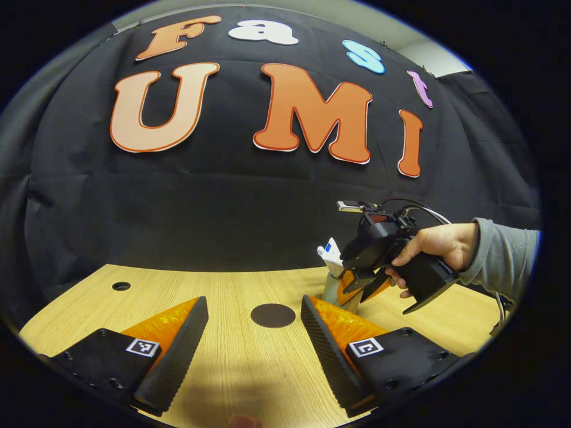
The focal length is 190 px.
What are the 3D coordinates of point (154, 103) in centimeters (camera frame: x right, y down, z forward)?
(-32.1, -33.7, 32.4)

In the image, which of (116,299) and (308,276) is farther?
(308,276)

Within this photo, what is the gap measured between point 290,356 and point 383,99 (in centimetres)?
87.3

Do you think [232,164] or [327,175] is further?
[327,175]

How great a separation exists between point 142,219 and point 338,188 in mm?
571

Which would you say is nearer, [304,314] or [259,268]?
[304,314]

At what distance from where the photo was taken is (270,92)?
40.9 cm

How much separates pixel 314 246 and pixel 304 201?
17.5 centimetres

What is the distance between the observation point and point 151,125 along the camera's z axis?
342 millimetres

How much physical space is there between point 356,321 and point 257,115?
0.496 meters

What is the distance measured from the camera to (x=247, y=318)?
34.9cm

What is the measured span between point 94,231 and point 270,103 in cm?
67.4

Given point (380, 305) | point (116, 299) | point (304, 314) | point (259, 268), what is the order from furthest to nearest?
1. point (259, 268)
2. point (380, 305)
3. point (116, 299)
4. point (304, 314)

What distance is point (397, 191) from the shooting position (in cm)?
63.1

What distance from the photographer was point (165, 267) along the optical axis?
0.474 metres

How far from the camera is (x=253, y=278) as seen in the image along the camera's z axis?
536 mm

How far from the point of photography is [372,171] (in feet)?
1.877

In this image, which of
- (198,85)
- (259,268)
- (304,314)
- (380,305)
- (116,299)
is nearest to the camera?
(304,314)

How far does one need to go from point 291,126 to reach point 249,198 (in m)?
0.245

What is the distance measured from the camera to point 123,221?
0.387 meters

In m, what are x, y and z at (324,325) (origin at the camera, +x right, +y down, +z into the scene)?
(0.028, 0.078, 0.099)

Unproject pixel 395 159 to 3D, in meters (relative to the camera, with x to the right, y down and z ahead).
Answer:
(0.407, -0.221, 0.584)

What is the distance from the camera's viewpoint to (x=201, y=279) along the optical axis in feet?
1.584
